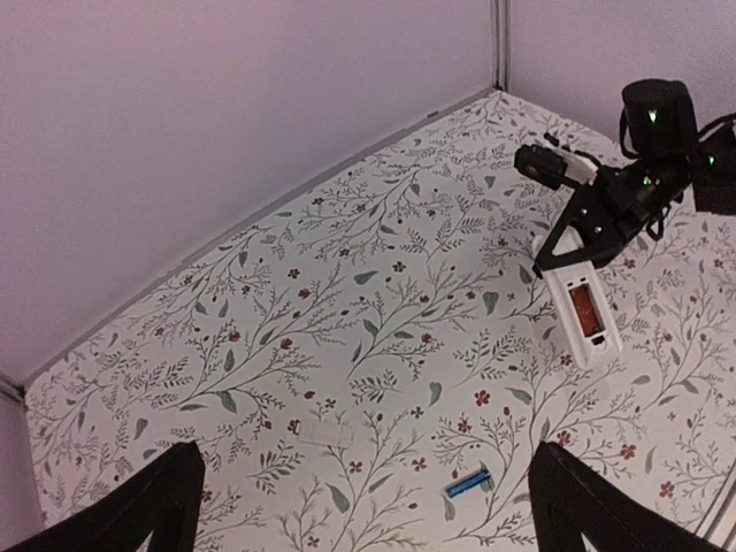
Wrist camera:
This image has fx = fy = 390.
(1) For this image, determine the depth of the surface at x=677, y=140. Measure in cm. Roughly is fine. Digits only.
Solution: 27
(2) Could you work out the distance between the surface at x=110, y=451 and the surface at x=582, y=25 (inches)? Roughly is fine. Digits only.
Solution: 40
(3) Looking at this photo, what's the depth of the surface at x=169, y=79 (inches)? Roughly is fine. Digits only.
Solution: 17
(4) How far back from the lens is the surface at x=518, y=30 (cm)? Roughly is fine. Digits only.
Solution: 70
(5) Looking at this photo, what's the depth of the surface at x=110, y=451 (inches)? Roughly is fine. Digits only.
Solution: 15
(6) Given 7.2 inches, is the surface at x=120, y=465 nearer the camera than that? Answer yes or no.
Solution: no
